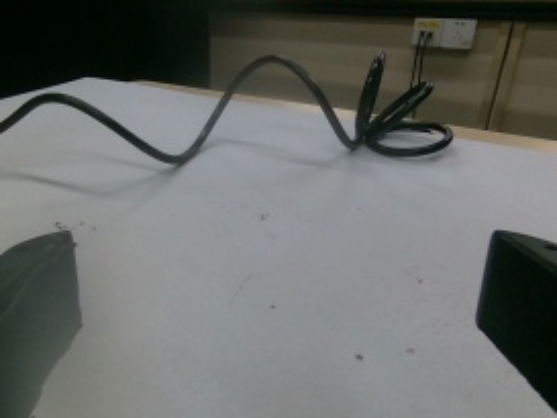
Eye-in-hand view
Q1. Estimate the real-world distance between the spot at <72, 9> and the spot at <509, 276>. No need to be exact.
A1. 112 cm

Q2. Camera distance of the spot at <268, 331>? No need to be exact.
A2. 20 cm

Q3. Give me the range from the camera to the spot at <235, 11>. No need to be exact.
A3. 171 cm

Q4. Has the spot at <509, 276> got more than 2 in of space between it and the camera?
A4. yes

